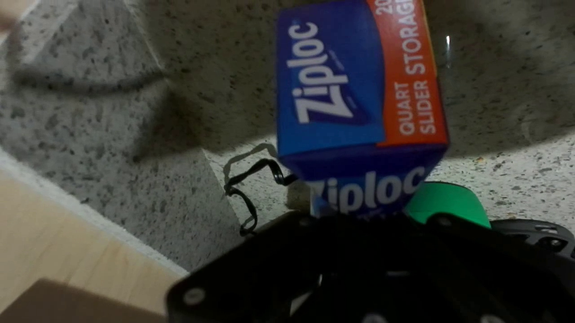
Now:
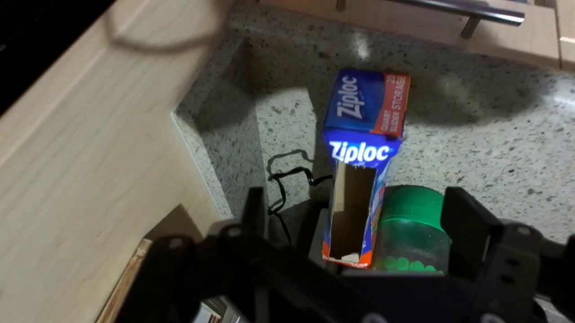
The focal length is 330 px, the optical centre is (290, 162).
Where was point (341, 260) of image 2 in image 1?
hidden
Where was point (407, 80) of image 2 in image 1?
[411, 1]
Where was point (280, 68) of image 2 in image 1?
[186, 20]
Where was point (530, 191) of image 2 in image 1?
out of view
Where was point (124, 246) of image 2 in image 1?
out of view
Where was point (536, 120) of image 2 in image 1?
out of view
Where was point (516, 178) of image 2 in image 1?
out of view
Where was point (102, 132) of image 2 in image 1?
out of view
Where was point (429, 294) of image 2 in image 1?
on the gripper
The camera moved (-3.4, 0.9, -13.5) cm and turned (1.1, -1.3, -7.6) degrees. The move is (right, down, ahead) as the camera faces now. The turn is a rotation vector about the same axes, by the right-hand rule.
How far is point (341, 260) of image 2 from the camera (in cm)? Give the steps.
Match in image 1: hidden, so can't triangulate
Depth ~ 39.7 cm
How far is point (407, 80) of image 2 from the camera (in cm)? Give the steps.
Match in image 1: (411, 1)
Lens distortion: small
Corrected for the turn = (411, 1) rotated by (-1.1, 1.3, 7.6) degrees = (438, 25)
Shift in y = 25 - 80 = -55 px
Pixels from centre = 25 - 162 = -137 px
Depth = (focal length * move down - pixels from centre * move ahead) / shift = (330 * 0.9 - (-137) * (-13.5)) / (-55) = (297 - 1849.5) / (-55) = -1552.5 / (-55) = 28.2 cm
